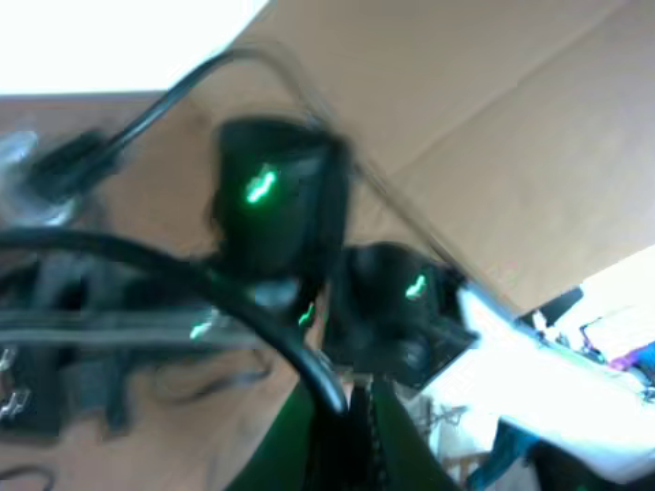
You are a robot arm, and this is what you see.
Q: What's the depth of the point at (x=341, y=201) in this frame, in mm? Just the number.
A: 210
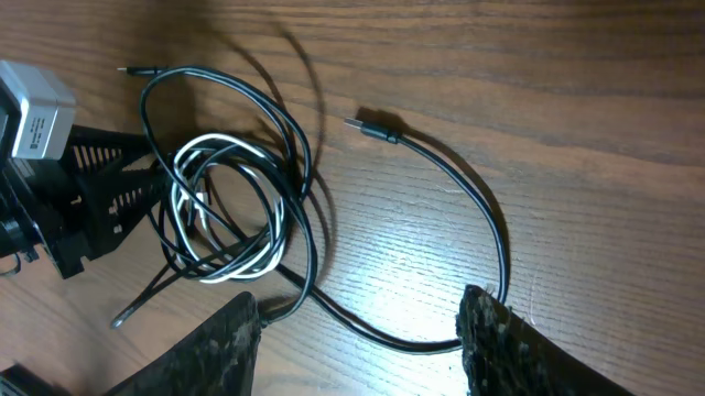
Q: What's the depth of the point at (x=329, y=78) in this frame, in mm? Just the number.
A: 232
